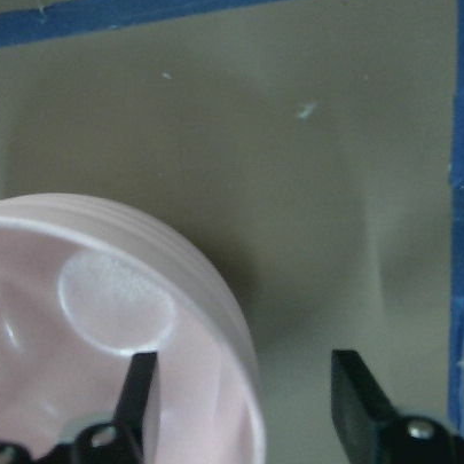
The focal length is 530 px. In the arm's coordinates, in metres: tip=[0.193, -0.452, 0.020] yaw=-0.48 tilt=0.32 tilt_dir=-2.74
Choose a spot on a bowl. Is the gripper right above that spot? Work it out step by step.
Bowl: pixel (0, 323)
Where the gripper would land: (244, 382)
Gap right in the picture: about -0.096 m
Gap up in the picture: about -0.004 m
Picture right, in the arm's axes = (cos(yaw), sin(yaw)) = (cos(-0.48), sin(-0.48)) = (0.887, -0.462)
Picture up, in the arm's axes = (-sin(yaw), cos(yaw)) = (0.462, 0.887)
Move = gap right * picture right + gap up * picture up = -0.096 * (0.887, -0.462) + (-0.004) * (0.462, 0.887) = (-0.087, 0.041) m
Goal = tip + move = (0.193, -0.452) + (-0.087, 0.041) = (0.106, -0.411) m
Length of the move = sqrt((-0.087)^2 + 0.041^2) = 0.096 m
Lined up (within 0.02 m)? 0.096 >= 0.02, so no
